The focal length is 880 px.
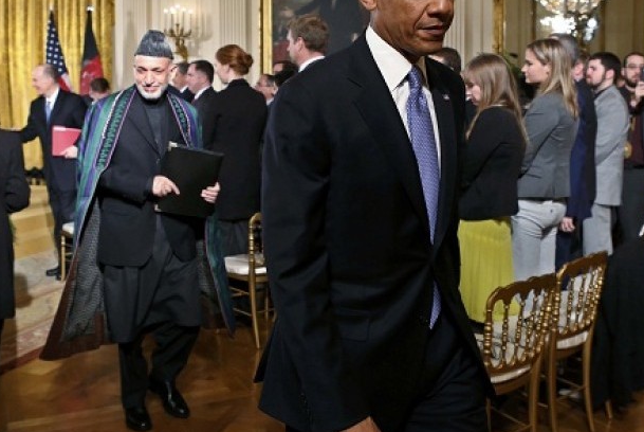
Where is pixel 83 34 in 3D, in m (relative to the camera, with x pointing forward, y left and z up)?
(12.32, 3.41, 2.59)

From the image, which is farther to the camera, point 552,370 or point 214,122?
point 214,122

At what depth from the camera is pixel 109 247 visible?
12.8ft

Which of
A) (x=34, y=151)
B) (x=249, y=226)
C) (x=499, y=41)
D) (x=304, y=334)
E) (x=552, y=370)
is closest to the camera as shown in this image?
(x=304, y=334)

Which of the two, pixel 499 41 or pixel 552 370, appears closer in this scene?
pixel 552 370

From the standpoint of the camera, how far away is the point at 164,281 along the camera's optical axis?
401 centimetres

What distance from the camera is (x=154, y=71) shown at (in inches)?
154

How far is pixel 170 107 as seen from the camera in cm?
404

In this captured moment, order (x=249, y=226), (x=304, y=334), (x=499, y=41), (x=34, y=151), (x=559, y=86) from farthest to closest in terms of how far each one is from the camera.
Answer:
(x=34, y=151)
(x=499, y=41)
(x=249, y=226)
(x=559, y=86)
(x=304, y=334)

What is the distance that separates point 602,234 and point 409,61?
476cm

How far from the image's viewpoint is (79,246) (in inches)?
156

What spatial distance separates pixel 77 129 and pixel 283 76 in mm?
1827

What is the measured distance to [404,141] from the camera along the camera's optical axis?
1.76 metres

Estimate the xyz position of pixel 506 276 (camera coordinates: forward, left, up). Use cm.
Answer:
(440, -91, -30)

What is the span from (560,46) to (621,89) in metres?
3.29

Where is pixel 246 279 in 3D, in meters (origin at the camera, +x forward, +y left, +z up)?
(5.46, 0.47, -0.39)

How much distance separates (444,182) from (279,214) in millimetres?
372

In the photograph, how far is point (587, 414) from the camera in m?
4.14

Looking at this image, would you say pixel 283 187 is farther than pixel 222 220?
No

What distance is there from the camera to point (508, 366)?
345cm

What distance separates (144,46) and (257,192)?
8.44 ft

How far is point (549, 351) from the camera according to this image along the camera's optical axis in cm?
383

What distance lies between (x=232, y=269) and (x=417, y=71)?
148 inches
